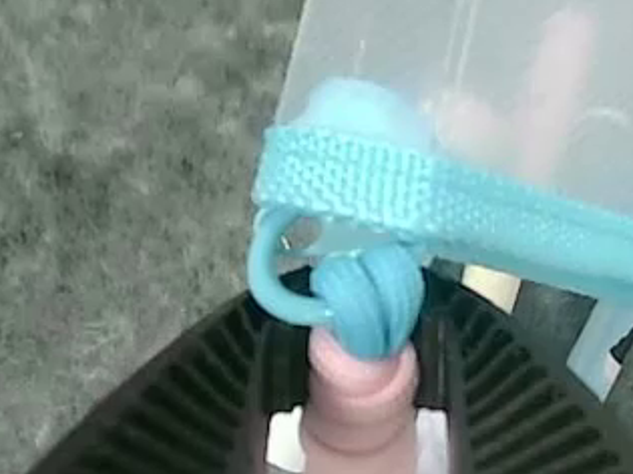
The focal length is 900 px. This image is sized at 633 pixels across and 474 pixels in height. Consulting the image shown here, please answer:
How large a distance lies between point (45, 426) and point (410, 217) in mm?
107

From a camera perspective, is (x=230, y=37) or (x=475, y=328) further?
(x=230, y=37)

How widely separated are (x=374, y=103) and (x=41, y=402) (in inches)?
4.18

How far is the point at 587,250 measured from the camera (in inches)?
5.57

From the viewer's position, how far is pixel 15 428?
7.67 inches

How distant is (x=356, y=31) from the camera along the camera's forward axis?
19.2 centimetres

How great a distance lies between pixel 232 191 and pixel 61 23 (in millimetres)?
50

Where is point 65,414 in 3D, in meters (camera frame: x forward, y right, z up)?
(0.195, -0.050, -0.035)

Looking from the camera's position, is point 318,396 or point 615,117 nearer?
point 318,396

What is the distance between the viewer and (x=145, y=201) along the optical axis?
194mm

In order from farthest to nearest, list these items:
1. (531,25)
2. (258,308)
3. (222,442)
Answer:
1. (531,25)
2. (258,308)
3. (222,442)

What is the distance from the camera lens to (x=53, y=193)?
7.64 inches

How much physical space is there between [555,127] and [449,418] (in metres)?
0.10

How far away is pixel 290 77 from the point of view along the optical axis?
0.636 feet

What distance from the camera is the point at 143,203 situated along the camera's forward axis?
0.637ft

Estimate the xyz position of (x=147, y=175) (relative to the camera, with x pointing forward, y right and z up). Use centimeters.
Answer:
(19.4, -3.5, 1.3)

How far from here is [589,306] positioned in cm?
19.5

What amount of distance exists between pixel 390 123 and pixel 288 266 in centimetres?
2.6

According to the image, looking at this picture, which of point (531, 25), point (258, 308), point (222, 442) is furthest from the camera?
point (531, 25)

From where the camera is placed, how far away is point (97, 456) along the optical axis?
9.6 centimetres

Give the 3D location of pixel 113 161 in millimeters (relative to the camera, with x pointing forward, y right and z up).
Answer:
(194, -42, 16)

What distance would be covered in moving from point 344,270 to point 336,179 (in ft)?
0.04
